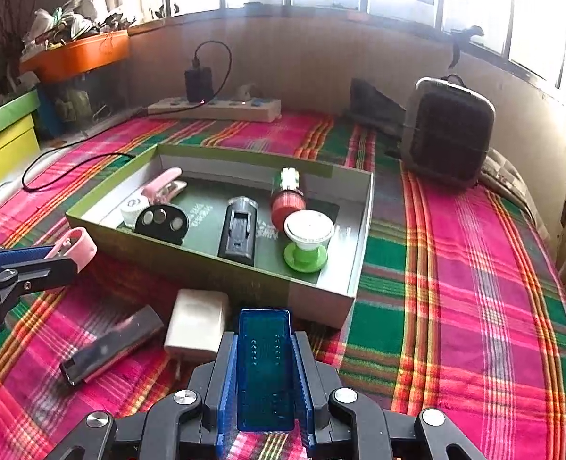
Q1. what is distance of the spot at (x=141, y=158) to the camera
(in mm)
A1. 287mm

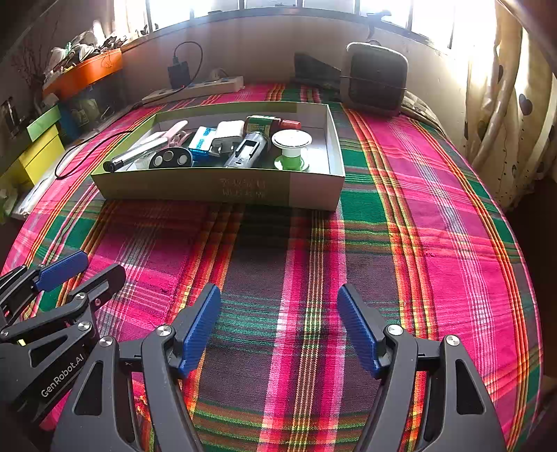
Q2. what is distance of the spot at (x=163, y=65) to the camera
(in mm)
A2. 398mm

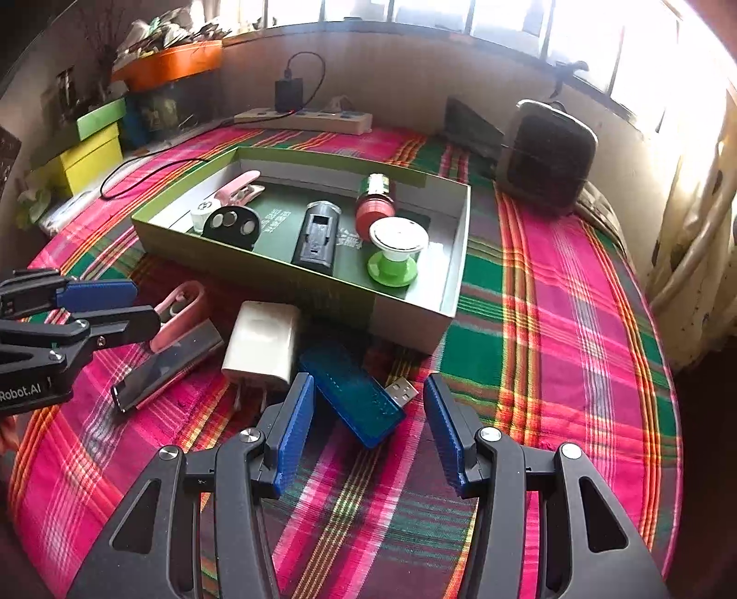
Q3. what is distance of the spot at (x=497, y=389) to the camera
(in mm)
A3. 139mm

